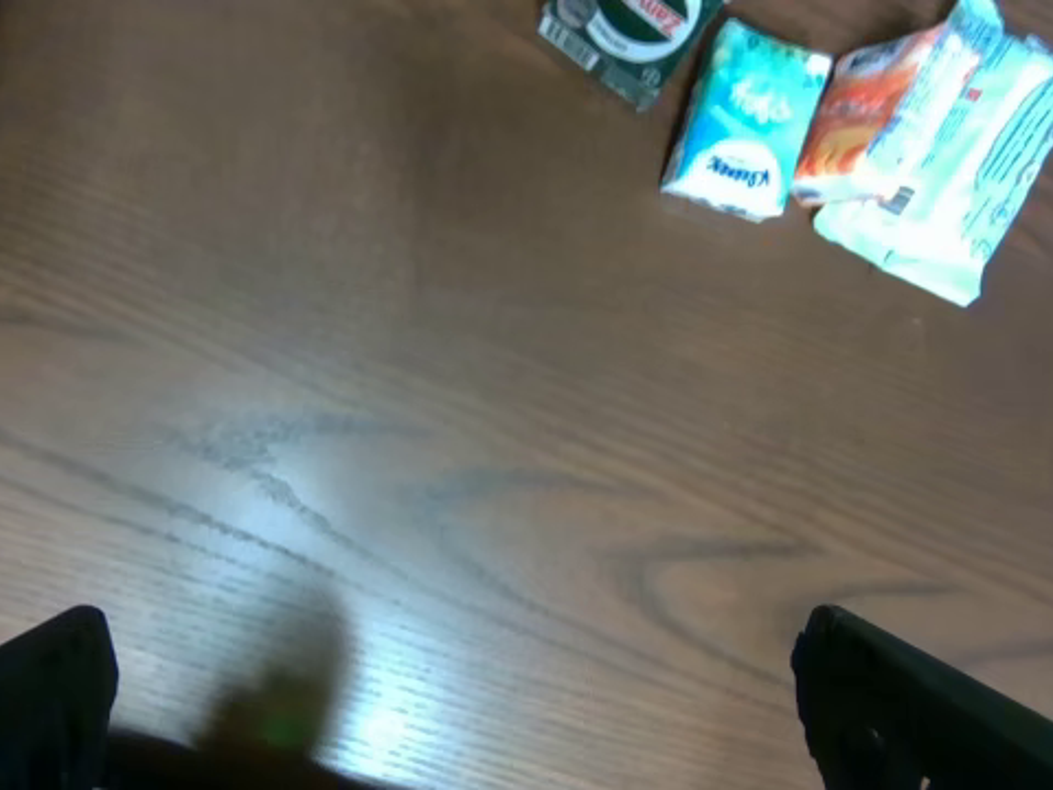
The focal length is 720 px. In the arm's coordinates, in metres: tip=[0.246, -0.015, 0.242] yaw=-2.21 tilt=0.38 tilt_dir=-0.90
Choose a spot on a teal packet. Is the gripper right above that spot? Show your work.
Teal packet: at (757, 95)
Where the gripper would land: (391, 417)
Offset right in the picture ≈ 0.161 m
Offset up in the picture ≈ 0.149 m
Picture right, in the arm's axes = (cos(yaw), sin(yaw)) = (cos(-2.21), sin(-2.21)) = (-0.597, -0.803)
Picture up, in the arm's axes = (-sin(yaw), cos(yaw)) = (0.803, -0.597)
Move = offset right × picture right + offset up × picture up = 0.161 × (-0.597, -0.803) + 0.149 × (0.803, -0.597) = (0.024, -0.218) m
New position = tip + move = (0.246, -0.015) + (0.024, -0.218) = (0.270, -0.233) m
Length of the move = √(0.024² + (-0.218)²) = 0.219 m
Lined up (within 0.02 m)? 0.219 ≥ 0.02, so no
